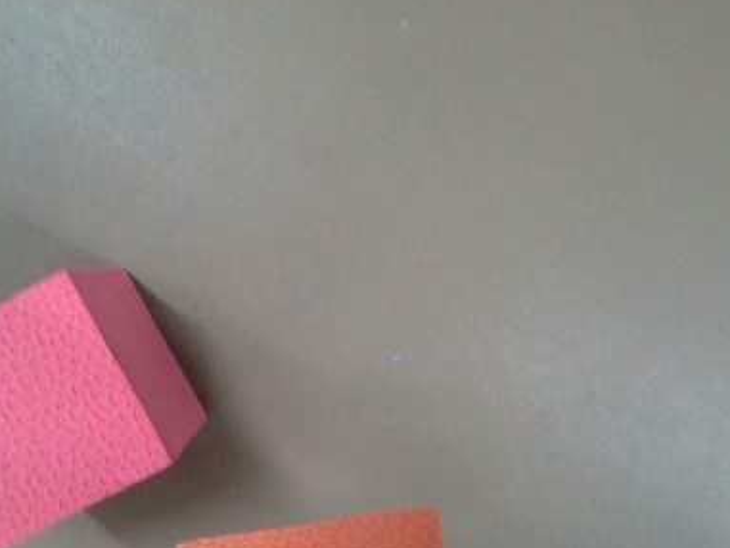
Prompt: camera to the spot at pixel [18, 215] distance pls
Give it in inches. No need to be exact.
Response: 10 inches.

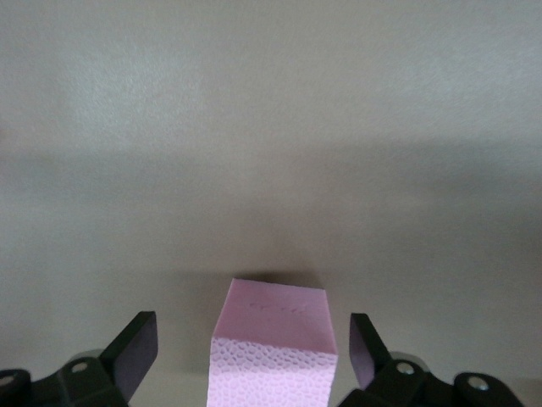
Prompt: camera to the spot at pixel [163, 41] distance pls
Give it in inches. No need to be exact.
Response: 7 inches.

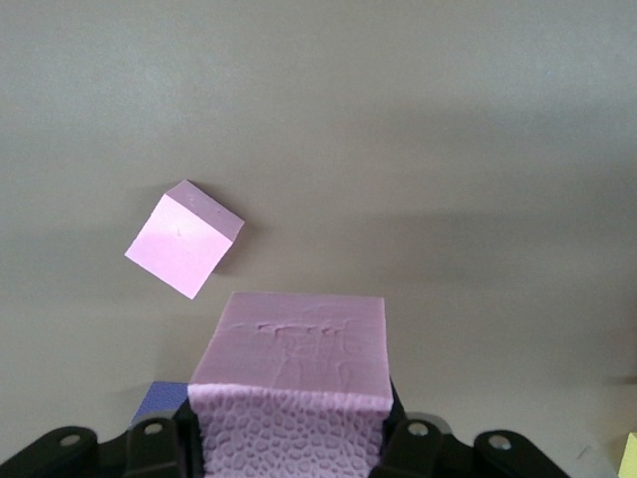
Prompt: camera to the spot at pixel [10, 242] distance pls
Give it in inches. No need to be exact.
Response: 15 inches.

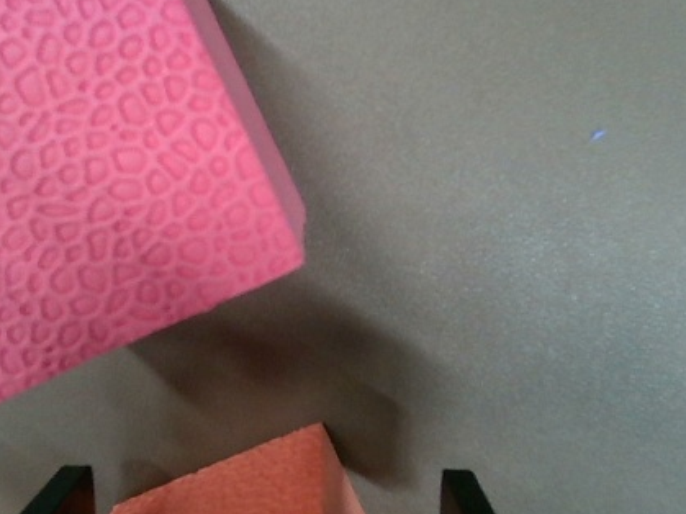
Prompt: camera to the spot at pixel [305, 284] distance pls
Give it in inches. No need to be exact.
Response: 6 inches.

